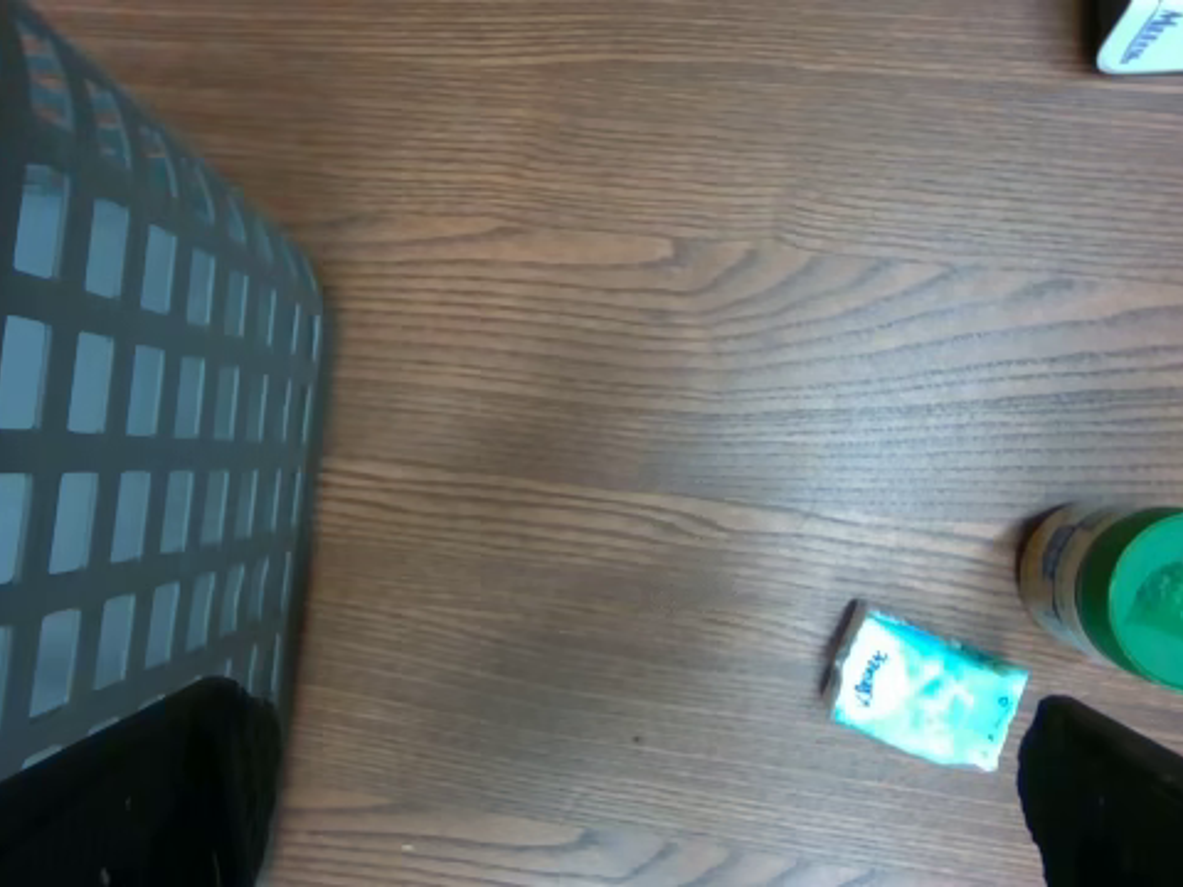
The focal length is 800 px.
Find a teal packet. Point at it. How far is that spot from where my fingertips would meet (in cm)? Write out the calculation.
Where the fingertips would meet: pixel (634, 729), depth ≈ 9.5 cm
Teal packet: pixel (920, 691), depth ≈ 34.3 cm
Forward = object depth - fingertip depth = 34.3 - 9.5 = 24.8 cm
Right of the fingertips ≈ 12.1 cm
Down from the fingertips ≈ 7.2 cm
Distance = sqrt(forward^2 + right^2 + down^2) = sqrt(24.8^2 + 12.1^2 + 7.2^2) = 28.5 cm
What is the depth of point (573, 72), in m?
0.392
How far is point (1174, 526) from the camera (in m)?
0.284
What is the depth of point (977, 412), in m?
0.372
